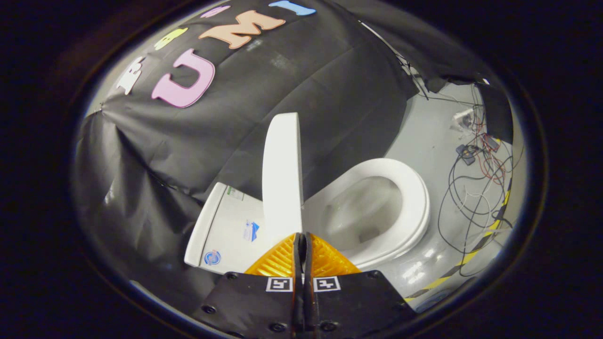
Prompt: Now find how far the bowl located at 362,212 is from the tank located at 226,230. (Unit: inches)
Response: 17.3 inches

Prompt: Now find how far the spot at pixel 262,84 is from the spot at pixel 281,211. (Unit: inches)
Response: 23.9 inches

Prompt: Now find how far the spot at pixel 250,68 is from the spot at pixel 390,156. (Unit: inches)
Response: 36.2 inches

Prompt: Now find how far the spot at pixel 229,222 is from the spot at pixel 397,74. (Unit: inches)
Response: 47.1 inches

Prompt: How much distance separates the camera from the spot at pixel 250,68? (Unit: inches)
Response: 17.7 inches

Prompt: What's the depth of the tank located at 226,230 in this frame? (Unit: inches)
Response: 14.4 inches

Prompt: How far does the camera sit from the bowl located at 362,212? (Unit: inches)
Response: 19.5 inches

